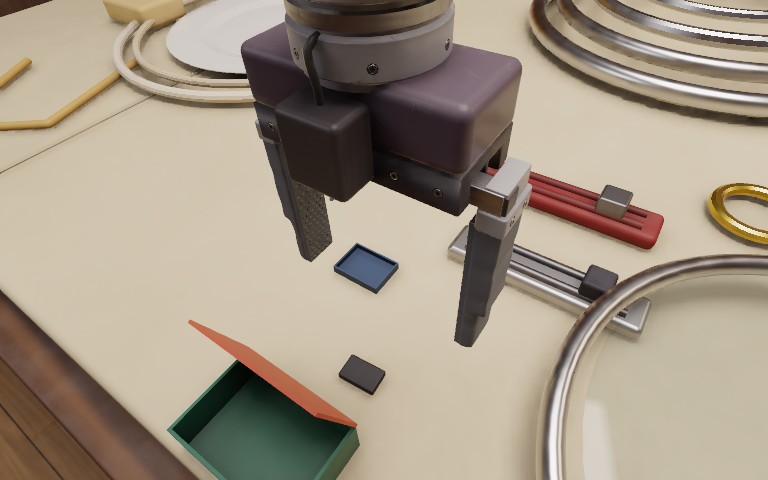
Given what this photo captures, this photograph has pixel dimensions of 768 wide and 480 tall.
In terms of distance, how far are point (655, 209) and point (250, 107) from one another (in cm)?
67.1

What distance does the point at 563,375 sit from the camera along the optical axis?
37.2 cm

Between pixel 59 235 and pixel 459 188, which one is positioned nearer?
pixel 459 188

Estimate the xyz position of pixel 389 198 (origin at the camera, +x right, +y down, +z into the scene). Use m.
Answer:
(0.008, -0.058, 0.621)

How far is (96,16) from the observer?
3.874 ft

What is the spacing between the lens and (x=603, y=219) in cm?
54.4

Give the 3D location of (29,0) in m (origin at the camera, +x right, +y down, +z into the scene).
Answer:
(-1.313, -0.887, 1.653)

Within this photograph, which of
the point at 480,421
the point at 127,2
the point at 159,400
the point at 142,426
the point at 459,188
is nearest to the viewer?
the point at 459,188

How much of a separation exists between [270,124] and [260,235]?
1.273 ft

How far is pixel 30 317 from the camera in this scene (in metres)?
0.52

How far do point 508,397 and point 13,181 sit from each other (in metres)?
0.78

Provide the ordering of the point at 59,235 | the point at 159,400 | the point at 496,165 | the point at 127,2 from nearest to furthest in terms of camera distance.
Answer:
the point at 496,165
the point at 159,400
the point at 59,235
the point at 127,2

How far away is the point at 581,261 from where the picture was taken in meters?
0.53

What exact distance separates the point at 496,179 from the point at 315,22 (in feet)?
0.29

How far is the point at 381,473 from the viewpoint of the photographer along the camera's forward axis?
37.7 cm

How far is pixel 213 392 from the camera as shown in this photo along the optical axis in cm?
39.9

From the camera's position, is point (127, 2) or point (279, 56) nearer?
point (279, 56)

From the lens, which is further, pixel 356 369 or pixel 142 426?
pixel 142 426

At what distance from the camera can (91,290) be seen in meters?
0.53

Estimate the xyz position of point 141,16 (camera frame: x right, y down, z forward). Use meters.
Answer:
(-0.570, -0.526, 1.050)

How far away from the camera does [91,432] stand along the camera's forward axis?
463 millimetres

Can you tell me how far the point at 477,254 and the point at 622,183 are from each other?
0.52 meters

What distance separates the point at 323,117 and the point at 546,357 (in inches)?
14.76
